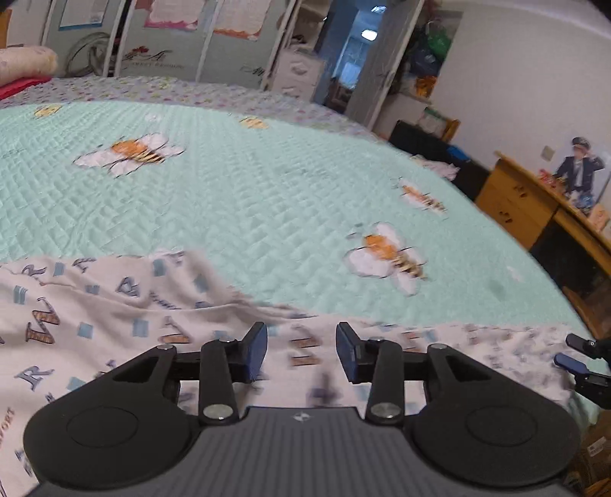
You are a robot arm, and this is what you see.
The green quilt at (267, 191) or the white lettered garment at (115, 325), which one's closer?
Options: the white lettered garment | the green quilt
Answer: the white lettered garment
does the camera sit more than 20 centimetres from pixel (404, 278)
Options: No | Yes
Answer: Yes
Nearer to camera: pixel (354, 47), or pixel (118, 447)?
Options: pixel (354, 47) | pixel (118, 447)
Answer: pixel (118, 447)
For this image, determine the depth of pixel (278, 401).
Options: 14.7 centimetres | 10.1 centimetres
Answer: 14.7 centimetres
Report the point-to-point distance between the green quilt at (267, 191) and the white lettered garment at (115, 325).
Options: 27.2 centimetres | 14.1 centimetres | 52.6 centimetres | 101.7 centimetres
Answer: 27.2 centimetres
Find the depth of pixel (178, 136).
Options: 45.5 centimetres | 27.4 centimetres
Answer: 45.5 centimetres
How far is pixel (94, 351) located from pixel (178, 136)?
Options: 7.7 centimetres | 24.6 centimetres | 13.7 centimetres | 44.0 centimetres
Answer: 44.0 centimetres
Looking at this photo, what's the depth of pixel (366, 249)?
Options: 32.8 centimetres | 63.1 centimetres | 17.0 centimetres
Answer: 32.8 centimetres
